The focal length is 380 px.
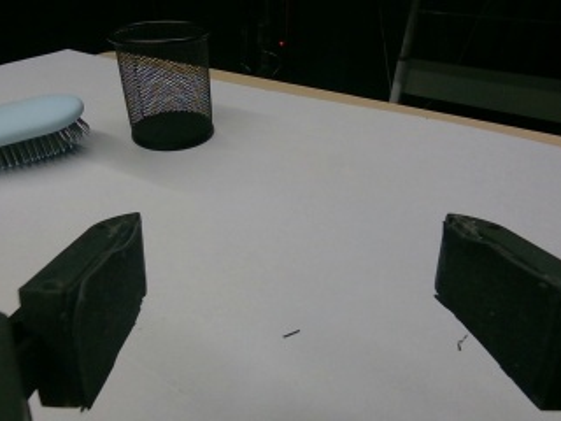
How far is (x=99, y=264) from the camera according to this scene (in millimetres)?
69

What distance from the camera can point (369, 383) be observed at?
0.18 meters

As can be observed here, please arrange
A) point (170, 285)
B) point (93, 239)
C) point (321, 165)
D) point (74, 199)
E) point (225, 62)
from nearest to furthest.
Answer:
point (93, 239) < point (170, 285) < point (74, 199) < point (321, 165) < point (225, 62)

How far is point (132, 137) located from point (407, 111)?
34.3 centimetres

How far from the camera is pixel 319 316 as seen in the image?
20.9 cm

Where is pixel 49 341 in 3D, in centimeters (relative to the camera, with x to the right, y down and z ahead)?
(-3.8, 2.2, 6.1)

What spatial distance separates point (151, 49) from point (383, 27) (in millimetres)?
1512

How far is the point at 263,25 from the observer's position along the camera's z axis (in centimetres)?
179.6

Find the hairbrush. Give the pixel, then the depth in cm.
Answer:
[7, 130], 30.1 cm

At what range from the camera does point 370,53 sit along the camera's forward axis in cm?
165.1

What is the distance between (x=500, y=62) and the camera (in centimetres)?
167.1

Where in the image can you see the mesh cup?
(163, 83)

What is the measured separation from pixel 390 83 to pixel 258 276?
1541 millimetres

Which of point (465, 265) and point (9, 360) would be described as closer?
point (9, 360)

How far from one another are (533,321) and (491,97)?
1.72 m

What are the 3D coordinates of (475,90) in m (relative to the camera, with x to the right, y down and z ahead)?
(0.769, -0.474, 1.545)

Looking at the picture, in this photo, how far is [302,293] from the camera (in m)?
0.22

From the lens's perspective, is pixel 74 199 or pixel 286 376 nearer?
pixel 286 376

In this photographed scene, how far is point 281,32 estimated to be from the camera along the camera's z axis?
189.7 centimetres
